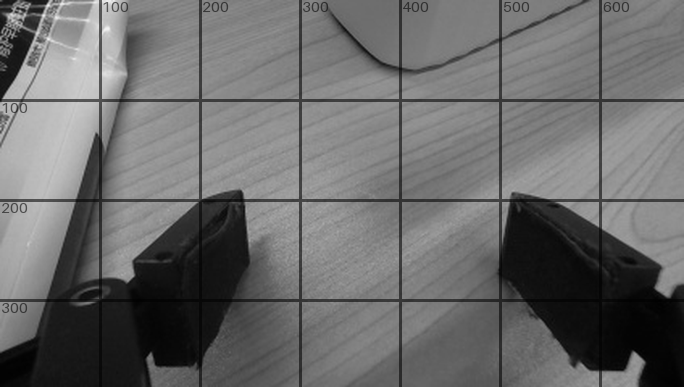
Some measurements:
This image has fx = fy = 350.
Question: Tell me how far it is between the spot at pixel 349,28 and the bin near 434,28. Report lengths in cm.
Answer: 3.9 cm

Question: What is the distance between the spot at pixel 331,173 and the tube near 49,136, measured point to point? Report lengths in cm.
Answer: 8.3 cm

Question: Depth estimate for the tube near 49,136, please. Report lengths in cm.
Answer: 10.0 cm

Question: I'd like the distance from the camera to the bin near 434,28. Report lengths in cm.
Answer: 12.0 cm

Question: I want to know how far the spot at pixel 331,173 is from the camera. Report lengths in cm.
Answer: 11.7 cm

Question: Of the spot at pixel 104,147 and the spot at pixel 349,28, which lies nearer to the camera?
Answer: the spot at pixel 104,147

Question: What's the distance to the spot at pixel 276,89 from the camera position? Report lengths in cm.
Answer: 13.6 cm

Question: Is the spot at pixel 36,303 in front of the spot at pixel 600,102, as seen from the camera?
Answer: yes

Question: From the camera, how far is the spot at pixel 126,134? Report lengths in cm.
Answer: 12.4 cm

